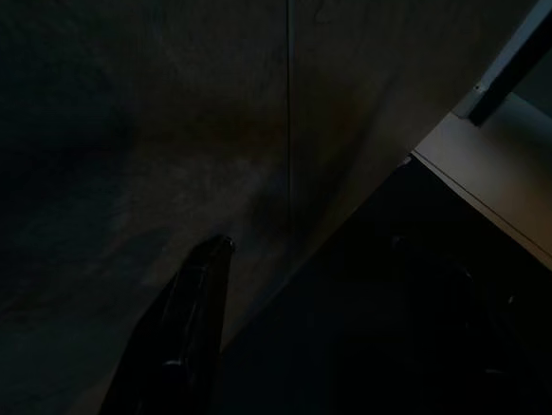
which one closer to camera, point (116, 226) or point (429, 186)? -> Pretty sure it's point (116, 226).
am i right that point (550, 215) is further from camera than point (283, 53)
(Y/N) -> Y.
Can you tell how far point (46, 150) is from the camera? No need to be exact. -> The depth is 5in.
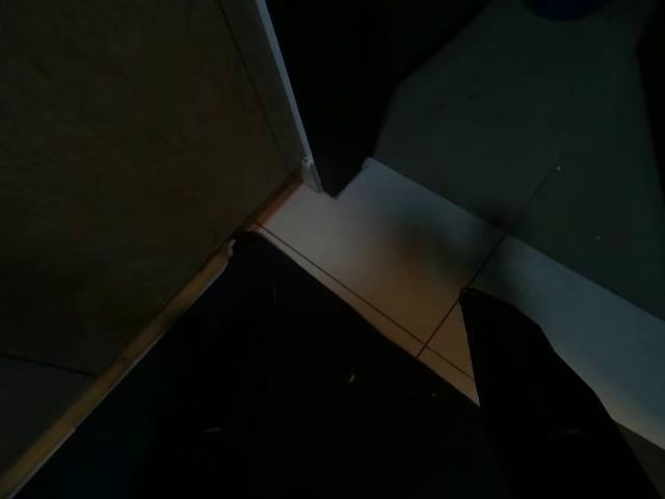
which one closer to camera, point (443, 164) or point (15, 74)? -> Pretty sure it's point (15, 74).
am i right that point (629, 416) is further from camera than point (531, 242)
(Y/N) -> N.
Can you tell how far point (272, 226) is from the camera? No need to be exact. -> The depth is 36in.
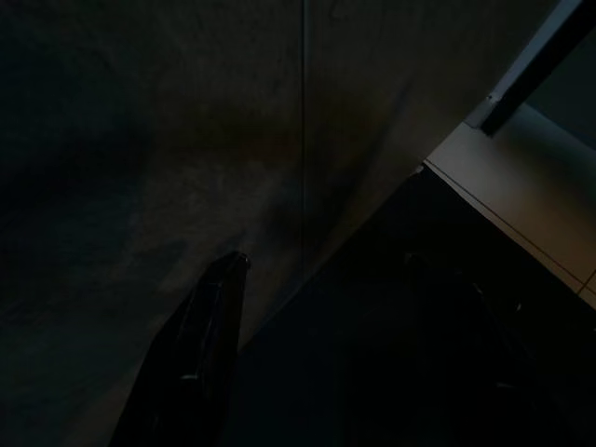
which one closer to camera, point (88, 195) or point (466, 134)? -> Pretty sure it's point (88, 195).
am i right that point (202, 29) is further from camera than point (386, 213)
(Y/N) -> N.
Can you tell how far point (138, 15) is from the camera? No need to be exact. -> The depth is 4in.
